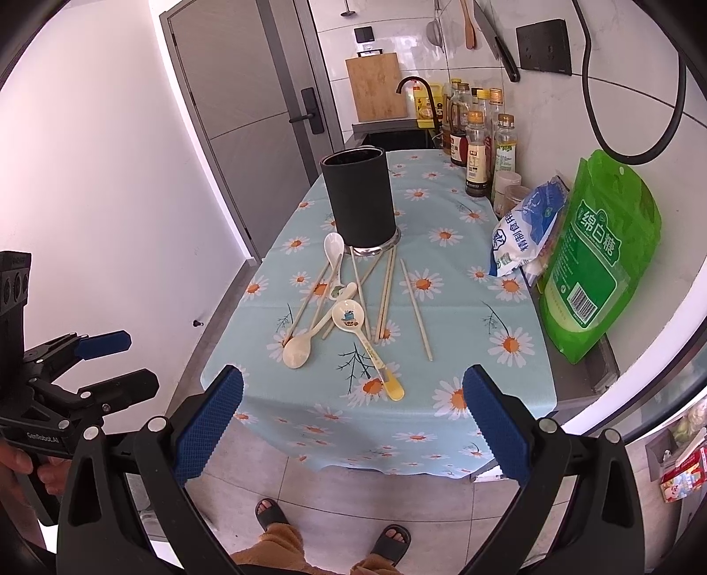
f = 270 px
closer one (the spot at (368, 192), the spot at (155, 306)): the spot at (368, 192)
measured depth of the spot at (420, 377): 289 mm
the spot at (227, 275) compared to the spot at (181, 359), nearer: the spot at (181, 359)
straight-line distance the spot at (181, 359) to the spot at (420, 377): 1632 mm
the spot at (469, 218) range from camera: 486 mm
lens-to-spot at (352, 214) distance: 421 mm
